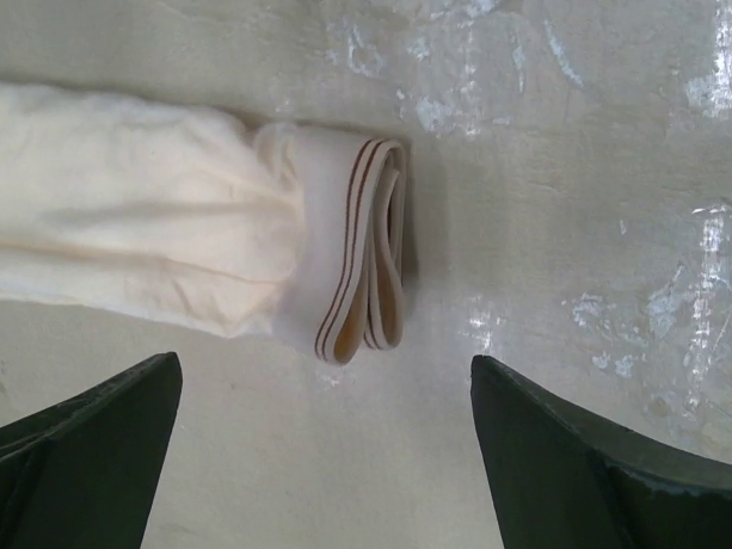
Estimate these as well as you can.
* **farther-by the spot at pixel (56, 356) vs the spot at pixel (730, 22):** 12.2 centimeters
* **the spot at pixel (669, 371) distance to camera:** 18.4 centimeters
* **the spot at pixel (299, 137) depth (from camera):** 17.5 centimeters
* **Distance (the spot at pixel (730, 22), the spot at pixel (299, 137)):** 13.1 centimeters
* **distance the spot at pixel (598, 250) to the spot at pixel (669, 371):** 5.1 centimeters
